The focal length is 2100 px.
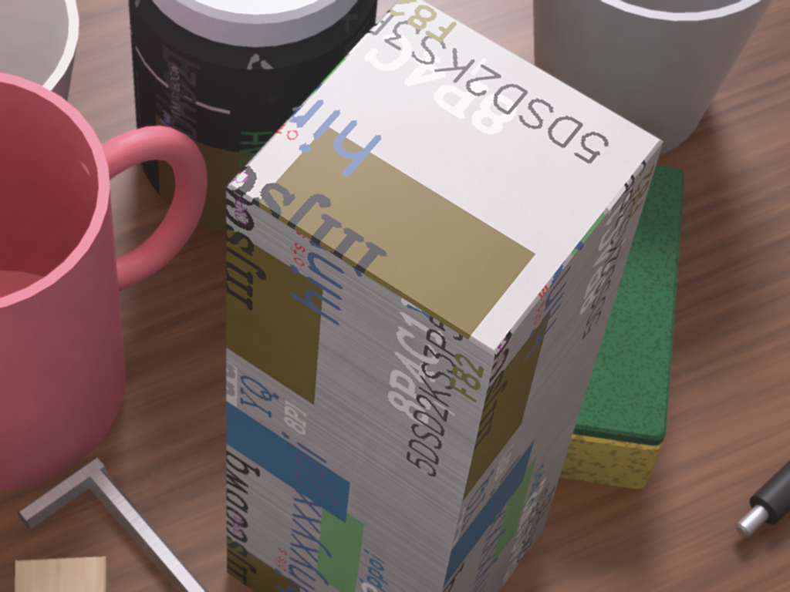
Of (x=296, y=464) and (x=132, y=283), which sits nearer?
(x=296, y=464)

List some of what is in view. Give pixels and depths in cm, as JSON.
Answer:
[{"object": "mug", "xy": [80, 297], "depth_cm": 59.1}]

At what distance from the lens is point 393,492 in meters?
0.530

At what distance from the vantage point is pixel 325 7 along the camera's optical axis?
24.39 inches

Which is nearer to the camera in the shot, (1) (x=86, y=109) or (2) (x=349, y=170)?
(2) (x=349, y=170)

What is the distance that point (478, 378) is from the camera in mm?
459

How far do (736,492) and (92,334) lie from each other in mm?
214

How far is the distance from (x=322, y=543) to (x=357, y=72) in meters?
0.157

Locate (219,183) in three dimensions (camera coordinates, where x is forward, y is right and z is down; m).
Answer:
(0.683, -0.057, -0.036)

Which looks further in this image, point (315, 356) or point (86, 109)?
point (86, 109)

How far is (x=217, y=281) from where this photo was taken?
70.3 cm

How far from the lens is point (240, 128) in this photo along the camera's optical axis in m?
0.654

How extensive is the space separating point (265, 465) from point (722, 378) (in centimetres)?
19.4

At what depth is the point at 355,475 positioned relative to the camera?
1.762 ft

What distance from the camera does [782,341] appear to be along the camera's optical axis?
70.6 cm

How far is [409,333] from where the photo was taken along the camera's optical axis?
0.464 metres

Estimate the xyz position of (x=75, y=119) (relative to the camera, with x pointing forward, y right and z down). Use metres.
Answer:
(0.599, -0.091, -0.051)

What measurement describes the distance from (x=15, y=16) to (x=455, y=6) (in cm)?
16.6
